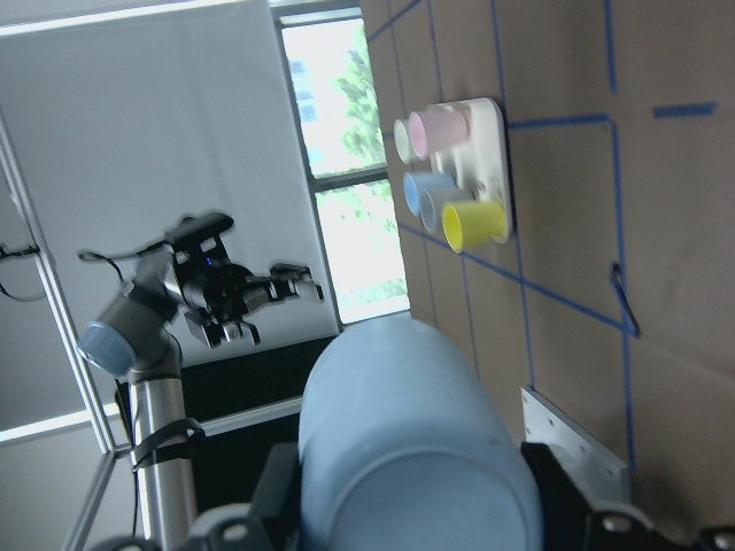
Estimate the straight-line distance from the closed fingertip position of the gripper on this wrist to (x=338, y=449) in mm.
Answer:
47

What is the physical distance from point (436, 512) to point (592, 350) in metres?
0.645

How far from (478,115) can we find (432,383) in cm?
79.0

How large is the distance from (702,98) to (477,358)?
30.48 inches

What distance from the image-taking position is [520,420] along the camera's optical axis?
3.255 feet

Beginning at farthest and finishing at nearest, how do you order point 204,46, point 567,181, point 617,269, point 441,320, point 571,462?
point 204,46
point 441,320
point 571,462
point 567,181
point 617,269

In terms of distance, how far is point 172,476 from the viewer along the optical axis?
28.93 inches

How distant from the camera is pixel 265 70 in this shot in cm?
239.8

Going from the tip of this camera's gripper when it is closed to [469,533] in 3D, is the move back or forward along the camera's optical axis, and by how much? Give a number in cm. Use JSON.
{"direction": "back", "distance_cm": 4.2}

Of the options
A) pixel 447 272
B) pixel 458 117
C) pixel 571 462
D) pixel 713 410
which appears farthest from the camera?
pixel 447 272

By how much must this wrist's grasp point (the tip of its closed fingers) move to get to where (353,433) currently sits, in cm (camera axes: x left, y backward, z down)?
(1.6, 3.8, -2.3)

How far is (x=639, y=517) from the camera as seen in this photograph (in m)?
0.110

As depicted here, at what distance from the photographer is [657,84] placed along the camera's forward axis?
1.610 feet

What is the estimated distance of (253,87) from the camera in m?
2.401

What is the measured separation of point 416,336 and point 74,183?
2.561 m

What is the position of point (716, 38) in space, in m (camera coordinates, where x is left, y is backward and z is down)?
(-0.273, -0.421, -0.187)

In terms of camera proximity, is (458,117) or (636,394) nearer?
(636,394)

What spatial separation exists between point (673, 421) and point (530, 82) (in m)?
0.448

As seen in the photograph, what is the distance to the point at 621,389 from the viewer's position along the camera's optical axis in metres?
0.656

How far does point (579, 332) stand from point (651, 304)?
161mm

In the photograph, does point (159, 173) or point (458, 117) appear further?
point (159, 173)

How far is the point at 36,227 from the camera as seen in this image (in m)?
1.224

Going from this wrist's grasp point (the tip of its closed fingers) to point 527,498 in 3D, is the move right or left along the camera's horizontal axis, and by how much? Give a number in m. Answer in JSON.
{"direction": "right", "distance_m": 0.023}

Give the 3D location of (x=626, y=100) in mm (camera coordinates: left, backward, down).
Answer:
(-254, -534, -173)

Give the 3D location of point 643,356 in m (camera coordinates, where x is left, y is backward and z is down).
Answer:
(-0.305, -0.601, 0.096)

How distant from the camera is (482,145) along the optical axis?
34.21 inches

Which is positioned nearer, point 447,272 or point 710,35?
point 710,35
